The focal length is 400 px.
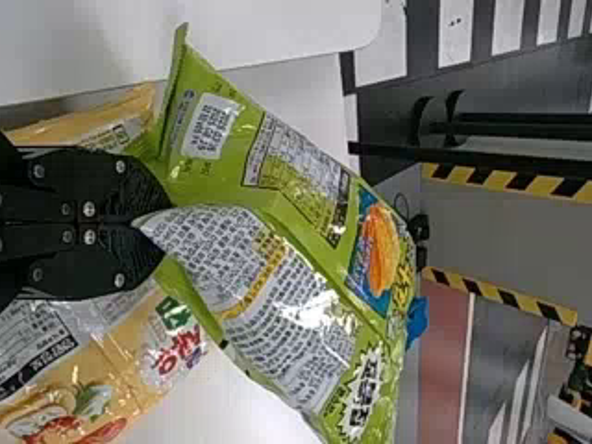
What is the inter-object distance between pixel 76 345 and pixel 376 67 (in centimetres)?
170.1

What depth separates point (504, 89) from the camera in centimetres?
286.2

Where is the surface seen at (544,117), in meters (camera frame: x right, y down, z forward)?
(1.292, -0.544, 2.073)

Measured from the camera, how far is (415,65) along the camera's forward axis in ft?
6.35

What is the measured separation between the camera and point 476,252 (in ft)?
6.97

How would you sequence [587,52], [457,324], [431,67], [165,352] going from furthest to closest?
[587,52]
[457,324]
[431,67]
[165,352]

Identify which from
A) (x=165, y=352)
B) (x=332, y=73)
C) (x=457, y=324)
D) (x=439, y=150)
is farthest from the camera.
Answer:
(x=457, y=324)

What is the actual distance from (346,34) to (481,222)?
74.82 inches

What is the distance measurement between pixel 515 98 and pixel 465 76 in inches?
39.90

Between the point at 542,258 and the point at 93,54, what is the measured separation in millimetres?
2127

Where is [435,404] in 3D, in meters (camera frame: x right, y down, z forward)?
(1.120, 1.464, 3.218)

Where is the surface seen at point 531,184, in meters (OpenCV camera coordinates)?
(1.076, -0.174, 1.827)

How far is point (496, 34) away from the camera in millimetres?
2555

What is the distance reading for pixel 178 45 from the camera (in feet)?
0.86

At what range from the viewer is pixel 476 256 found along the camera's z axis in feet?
7.00

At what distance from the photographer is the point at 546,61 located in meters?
3.46

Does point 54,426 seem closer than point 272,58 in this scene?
Yes

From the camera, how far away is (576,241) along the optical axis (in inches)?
70.21

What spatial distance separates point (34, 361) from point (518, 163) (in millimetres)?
1209

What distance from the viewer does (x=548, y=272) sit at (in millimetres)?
1909

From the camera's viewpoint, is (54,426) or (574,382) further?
(574,382)

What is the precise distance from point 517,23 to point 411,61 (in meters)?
1.44

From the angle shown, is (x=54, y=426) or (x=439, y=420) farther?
(x=439, y=420)
